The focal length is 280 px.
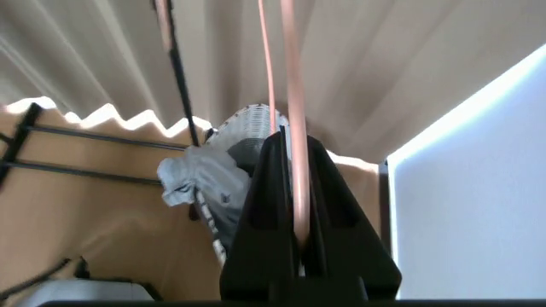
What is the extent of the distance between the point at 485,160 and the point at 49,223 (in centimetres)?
138.7

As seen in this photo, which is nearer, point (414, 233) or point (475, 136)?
point (475, 136)

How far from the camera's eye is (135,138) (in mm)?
1104

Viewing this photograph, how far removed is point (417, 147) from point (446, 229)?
303 millimetres

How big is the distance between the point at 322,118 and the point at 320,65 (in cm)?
30.7

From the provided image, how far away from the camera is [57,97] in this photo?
1000 mm

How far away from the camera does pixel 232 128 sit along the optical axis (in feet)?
2.765

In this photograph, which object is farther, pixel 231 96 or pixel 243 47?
pixel 231 96

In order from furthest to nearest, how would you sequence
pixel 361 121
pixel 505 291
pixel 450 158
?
1. pixel 361 121
2. pixel 450 158
3. pixel 505 291

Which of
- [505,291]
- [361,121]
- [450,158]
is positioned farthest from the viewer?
[361,121]

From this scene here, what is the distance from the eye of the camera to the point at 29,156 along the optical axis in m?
1.019

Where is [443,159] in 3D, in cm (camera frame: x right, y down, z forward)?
(55.2, 1.6, 88.5)

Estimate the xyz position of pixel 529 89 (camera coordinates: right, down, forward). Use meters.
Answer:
(0.609, -0.156, 0.646)

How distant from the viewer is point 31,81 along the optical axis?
91.6 cm

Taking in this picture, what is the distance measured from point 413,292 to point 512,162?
21.05 inches

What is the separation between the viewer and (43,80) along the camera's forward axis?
900mm

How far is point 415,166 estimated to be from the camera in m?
1.009

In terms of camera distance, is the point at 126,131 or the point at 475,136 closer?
the point at 475,136

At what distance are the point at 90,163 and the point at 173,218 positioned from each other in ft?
1.280

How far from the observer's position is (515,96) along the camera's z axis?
2.201 ft

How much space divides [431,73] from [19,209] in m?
1.415

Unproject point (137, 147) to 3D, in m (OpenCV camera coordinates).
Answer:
(-0.533, -0.028, 1.095)

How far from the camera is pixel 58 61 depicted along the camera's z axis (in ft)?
2.688
